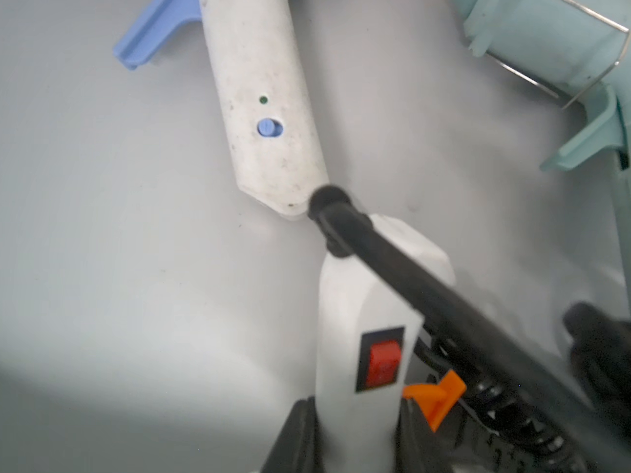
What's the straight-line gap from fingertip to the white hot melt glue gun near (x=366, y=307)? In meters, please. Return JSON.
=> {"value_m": 0.046}
